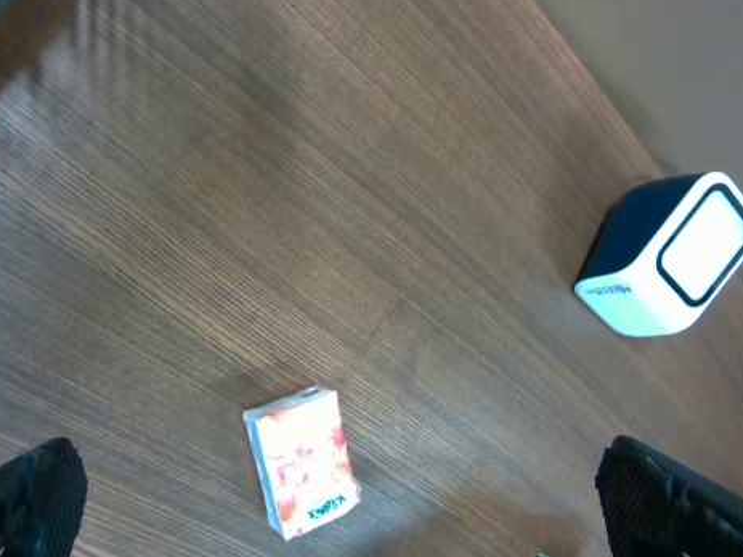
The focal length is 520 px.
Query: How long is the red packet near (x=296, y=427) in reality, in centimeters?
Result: roughly 7.5 cm
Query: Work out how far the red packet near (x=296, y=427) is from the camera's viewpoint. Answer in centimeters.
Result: roughly 29.3 cm
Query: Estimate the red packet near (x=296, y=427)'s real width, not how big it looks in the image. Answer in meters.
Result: roughly 0.052 m
